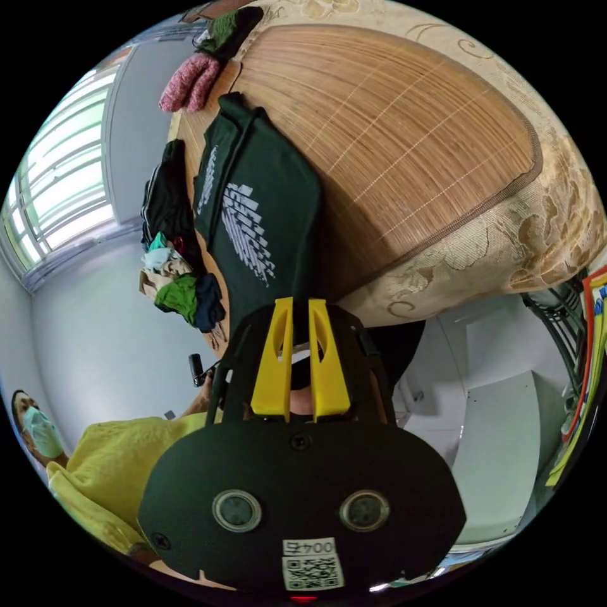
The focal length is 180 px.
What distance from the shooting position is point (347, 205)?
8.96 inches

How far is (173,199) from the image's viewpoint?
1.994 feet

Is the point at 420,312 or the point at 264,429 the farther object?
the point at 420,312

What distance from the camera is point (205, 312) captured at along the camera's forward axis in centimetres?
86.0

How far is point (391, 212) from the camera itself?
19.1 centimetres

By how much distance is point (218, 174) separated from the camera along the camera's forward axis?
38.2cm

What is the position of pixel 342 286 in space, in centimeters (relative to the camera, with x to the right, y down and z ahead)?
(6.4, -3.6, 29.1)

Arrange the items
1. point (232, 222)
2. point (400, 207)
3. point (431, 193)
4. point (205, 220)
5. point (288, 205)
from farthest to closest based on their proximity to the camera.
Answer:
point (205, 220), point (232, 222), point (288, 205), point (400, 207), point (431, 193)

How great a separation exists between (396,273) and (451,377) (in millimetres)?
807

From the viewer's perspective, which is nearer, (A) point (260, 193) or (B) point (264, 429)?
(B) point (264, 429)

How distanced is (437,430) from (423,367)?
55.7 cm

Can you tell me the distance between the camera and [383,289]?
0.790ft

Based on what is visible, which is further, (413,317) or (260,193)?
(260,193)

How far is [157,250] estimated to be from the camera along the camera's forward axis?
0.683 meters

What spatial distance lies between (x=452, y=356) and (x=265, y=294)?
820 millimetres

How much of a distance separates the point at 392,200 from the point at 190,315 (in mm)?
1116

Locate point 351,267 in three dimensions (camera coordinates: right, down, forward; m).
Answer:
(0.073, -0.064, 0.266)

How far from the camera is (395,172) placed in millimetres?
162

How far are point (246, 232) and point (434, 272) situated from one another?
421mm

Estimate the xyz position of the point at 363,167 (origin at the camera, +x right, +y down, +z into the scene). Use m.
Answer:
(0.080, -0.189, 0.186)

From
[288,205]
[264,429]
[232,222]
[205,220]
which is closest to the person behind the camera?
[264,429]

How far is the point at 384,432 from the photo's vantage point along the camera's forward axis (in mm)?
46

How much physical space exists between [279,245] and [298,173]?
0.148 m
